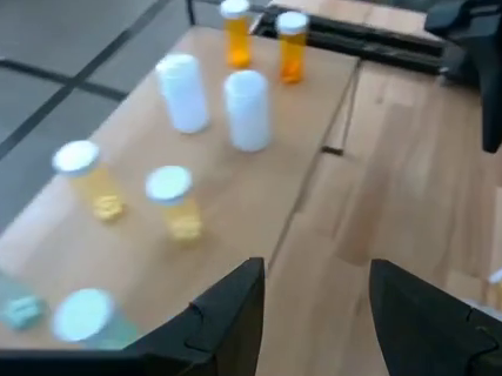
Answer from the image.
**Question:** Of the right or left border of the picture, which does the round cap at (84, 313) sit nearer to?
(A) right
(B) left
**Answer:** (B) left

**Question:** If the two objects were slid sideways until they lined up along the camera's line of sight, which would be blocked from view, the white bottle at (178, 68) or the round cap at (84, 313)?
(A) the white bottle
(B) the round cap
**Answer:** (A) the white bottle

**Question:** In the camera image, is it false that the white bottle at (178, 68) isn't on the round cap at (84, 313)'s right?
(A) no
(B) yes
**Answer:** (B) yes

